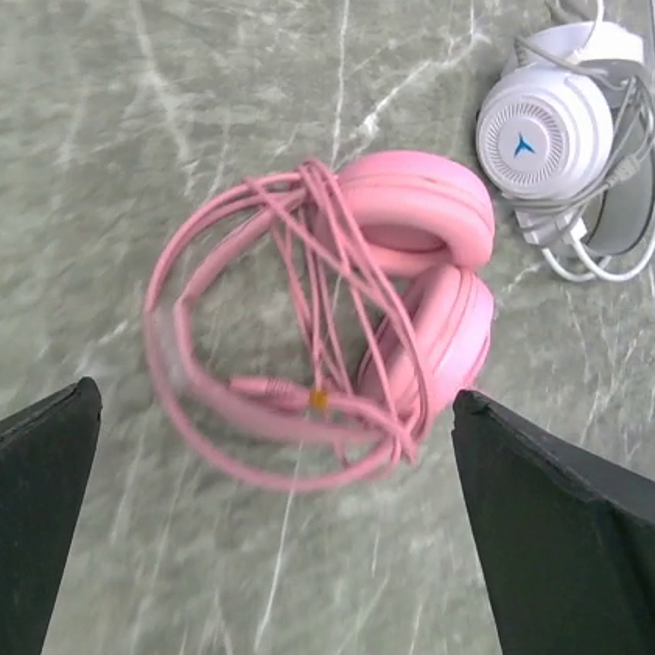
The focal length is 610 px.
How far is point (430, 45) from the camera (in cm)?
45.7
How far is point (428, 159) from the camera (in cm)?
33.3
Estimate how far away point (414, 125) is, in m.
0.447
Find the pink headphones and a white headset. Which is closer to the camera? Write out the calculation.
Pink headphones: pixel (405, 213), depth ≈ 33.3 cm
White headset: pixel (568, 125), depth ≈ 40.1 cm
Depths: 33.3 < 40.1
Answer: pink headphones
